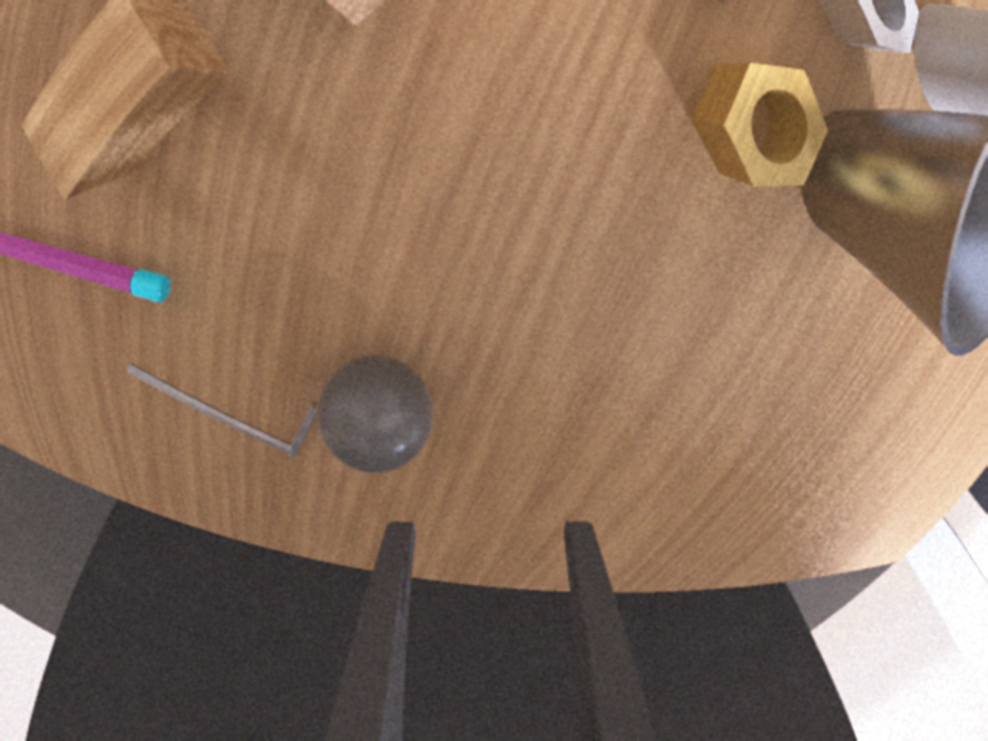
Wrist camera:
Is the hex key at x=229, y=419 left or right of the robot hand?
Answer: left
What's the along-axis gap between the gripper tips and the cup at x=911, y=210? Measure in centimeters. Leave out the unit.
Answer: 2.5
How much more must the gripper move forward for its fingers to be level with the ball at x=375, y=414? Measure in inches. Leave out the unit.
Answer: 1.1
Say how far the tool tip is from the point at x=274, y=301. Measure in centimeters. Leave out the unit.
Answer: 10.2
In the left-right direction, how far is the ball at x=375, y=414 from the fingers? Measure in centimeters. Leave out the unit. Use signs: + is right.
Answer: -3.3
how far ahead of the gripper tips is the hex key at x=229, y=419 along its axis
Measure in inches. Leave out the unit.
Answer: 2.0
